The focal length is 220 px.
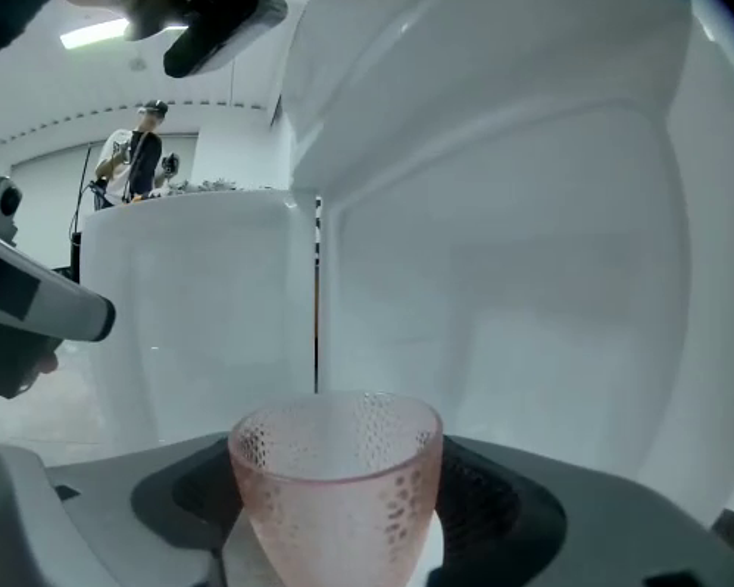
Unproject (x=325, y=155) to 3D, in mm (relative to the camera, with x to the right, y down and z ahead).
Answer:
(-30, -109, 162)

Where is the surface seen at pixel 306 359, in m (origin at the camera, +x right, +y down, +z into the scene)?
(-0.067, 0.074, 0.234)

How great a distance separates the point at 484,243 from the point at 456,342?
12.2 cm

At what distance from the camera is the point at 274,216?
8.83 inches

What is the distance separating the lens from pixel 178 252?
20.6 cm

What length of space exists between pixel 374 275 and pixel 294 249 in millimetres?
89

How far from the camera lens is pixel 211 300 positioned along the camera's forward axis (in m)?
0.22

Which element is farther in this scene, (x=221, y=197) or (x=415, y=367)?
(x=415, y=367)

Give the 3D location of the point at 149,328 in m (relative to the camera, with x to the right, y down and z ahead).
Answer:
(-0.272, 0.035, 0.202)

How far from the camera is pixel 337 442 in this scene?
9.0 centimetres

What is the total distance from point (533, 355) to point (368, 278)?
19.1 centimetres

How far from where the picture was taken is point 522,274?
210 millimetres

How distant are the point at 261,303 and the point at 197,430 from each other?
20.5 cm

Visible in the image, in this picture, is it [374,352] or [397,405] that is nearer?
[397,405]

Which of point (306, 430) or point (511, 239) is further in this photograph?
point (511, 239)

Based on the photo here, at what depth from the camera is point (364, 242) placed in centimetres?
22.2

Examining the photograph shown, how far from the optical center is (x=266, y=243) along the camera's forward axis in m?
0.23

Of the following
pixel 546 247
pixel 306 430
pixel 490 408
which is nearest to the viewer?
pixel 306 430

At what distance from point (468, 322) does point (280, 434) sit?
24.3 cm

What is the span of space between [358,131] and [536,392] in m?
0.28

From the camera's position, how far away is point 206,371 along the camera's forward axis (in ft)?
0.71

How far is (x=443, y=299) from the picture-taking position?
267mm

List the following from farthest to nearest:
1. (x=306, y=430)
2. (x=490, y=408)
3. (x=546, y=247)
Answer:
(x=490, y=408)
(x=546, y=247)
(x=306, y=430)
